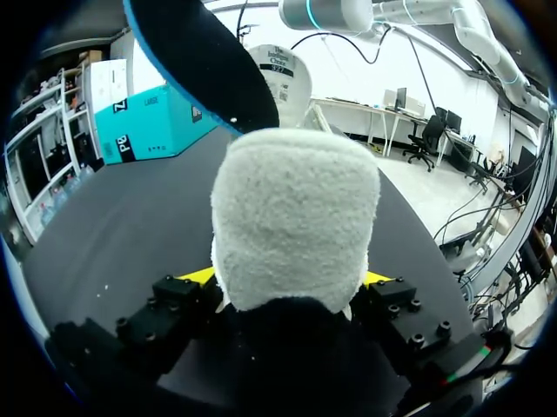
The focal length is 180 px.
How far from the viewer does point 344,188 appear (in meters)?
0.05

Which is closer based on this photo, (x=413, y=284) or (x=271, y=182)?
(x=271, y=182)

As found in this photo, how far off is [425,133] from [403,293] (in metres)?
3.08

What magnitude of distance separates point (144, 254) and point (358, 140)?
11.790 feet

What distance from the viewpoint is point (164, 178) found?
0.26 meters

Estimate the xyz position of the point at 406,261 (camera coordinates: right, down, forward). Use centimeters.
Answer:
(12.2, 5.6, 14.4)

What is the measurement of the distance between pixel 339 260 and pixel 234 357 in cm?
9.5

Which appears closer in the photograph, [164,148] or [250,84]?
[250,84]

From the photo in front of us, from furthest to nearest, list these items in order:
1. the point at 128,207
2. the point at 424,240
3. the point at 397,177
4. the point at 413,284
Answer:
the point at 397,177 → the point at 128,207 → the point at 424,240 → the point at 413,284

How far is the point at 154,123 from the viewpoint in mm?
280

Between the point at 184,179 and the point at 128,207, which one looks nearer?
the point at 128,207

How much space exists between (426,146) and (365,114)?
1246 millimetres

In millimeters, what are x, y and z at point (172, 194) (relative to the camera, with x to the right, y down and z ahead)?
(-152, -14, 221)

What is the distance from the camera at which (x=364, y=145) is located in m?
2.91

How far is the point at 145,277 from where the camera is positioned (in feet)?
0.39

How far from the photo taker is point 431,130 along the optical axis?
1.92m

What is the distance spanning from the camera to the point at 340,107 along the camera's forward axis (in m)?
2.80

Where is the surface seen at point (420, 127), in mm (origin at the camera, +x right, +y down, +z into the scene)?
(2564, -1432, 2465)

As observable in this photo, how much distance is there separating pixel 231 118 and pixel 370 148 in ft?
10.53

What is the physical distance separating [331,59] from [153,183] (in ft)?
10.56

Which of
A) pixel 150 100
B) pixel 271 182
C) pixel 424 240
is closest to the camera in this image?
pixel 271 182

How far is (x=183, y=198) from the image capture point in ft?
0.70

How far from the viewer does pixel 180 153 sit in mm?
345
